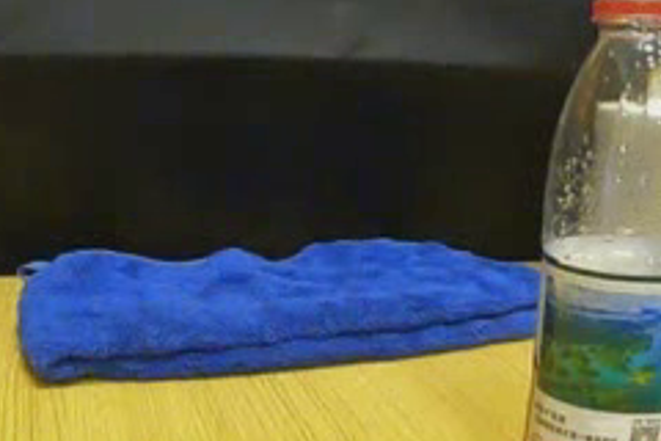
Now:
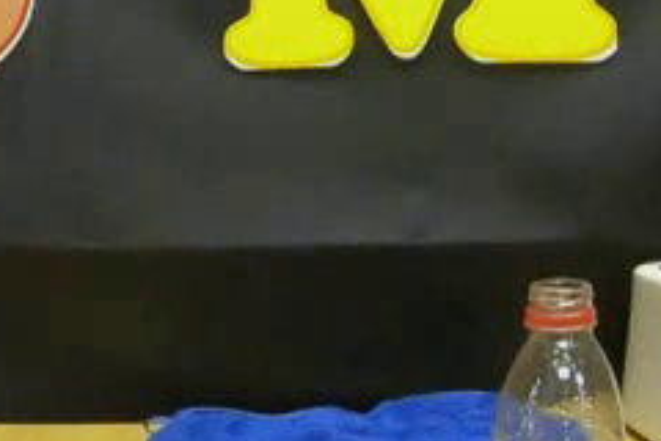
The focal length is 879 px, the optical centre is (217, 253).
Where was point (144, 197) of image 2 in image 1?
[26, 2]
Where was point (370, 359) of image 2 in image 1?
[282, 204]
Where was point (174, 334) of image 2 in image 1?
[54, 168]
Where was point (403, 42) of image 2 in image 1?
out of view
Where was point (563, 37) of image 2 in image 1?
out of view
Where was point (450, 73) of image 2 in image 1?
out of view
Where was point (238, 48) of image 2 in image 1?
out of view
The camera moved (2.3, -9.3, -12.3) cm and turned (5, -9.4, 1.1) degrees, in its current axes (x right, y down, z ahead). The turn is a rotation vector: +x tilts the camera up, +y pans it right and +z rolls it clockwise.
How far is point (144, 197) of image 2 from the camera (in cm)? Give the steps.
Same point in image 1: (26, 2)
Lens distortion: too large to triangulate
Depth by eye ~ 74.6 cm
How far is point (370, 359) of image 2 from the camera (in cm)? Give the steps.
Same point in image 1: (282, 204)
Lens distortion: too large to triangulate
Depth by eye ~ 75.6 cm
